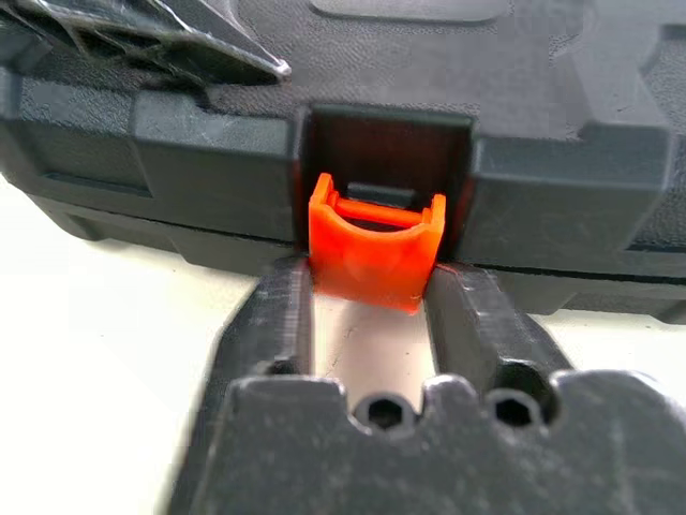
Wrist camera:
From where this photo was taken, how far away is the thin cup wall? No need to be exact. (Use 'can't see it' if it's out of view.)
can't see it

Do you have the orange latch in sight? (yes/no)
Yes

